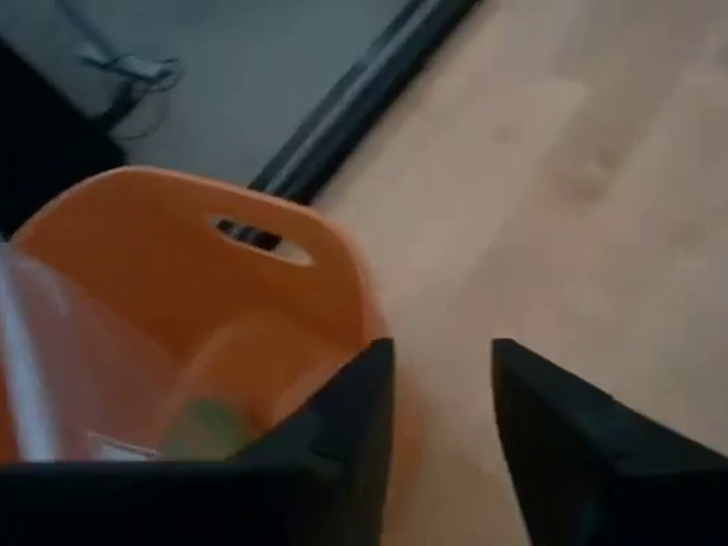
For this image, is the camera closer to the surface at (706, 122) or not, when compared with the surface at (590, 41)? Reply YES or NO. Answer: YES
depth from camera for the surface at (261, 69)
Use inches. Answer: About 79.0 inches
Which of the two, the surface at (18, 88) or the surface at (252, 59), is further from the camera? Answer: The surface at (252, 59)
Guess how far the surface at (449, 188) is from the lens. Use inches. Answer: About 12.5 inches
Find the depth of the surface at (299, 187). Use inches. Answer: About 13.6 inches
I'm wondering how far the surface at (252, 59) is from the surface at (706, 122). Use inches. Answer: About 81.1 inches
